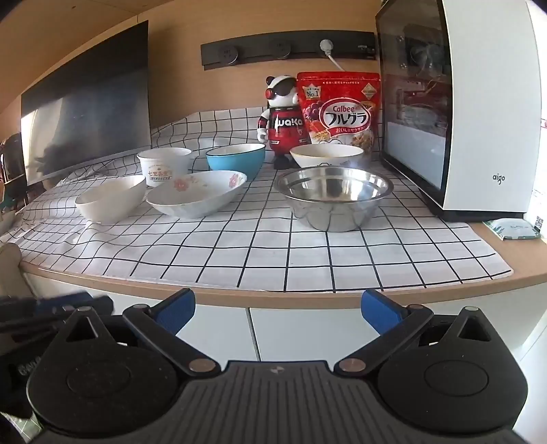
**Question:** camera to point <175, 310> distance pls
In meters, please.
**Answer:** 0.105 m.

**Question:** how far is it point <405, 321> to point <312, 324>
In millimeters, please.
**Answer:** 175 mm.

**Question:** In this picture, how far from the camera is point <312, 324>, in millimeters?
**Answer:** 238 mm.

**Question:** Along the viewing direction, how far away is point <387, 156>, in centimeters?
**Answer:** 58.1 cm.

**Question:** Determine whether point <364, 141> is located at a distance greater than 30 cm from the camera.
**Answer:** Yes.

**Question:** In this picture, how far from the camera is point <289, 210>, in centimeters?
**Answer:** 40.2 cm.

